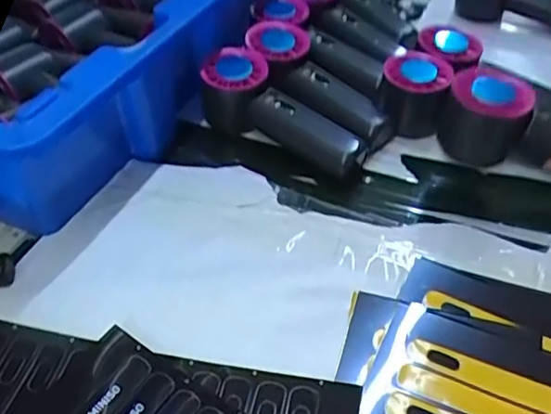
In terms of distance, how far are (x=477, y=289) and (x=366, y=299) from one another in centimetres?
7.3

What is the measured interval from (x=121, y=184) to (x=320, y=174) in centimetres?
15.8

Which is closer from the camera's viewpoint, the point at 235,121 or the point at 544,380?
the point at 544,380

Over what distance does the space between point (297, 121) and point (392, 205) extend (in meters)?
0.101

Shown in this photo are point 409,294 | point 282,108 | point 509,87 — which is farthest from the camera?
point 282,108

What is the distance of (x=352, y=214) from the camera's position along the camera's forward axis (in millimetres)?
440

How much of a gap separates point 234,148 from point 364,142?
0.117 metres

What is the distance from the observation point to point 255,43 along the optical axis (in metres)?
0.521

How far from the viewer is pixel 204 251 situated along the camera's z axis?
16.79 inches

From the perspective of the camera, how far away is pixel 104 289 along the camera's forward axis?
40.9cm

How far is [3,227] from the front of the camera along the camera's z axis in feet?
1.450

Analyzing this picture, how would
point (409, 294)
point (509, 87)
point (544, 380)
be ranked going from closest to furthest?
point (544, 380) < point (409, 294) < point (509, 87)

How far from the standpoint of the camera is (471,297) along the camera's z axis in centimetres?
38.4

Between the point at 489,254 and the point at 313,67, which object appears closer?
the point at 489,254

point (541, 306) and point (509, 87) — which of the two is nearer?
point (541, 306)

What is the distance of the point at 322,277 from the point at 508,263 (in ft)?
0.427

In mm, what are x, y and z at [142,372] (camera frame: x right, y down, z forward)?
(-76, 95, 338)

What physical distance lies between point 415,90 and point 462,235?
122 mm

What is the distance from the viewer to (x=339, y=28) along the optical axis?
1.906ft

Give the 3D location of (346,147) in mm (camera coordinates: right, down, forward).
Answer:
(55, -46, 455)

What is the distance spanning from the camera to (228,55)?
1.637ft

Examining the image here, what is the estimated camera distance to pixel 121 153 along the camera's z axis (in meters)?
0.482

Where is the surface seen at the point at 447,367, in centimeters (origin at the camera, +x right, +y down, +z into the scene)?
(10.1, 9.4, 34.6)
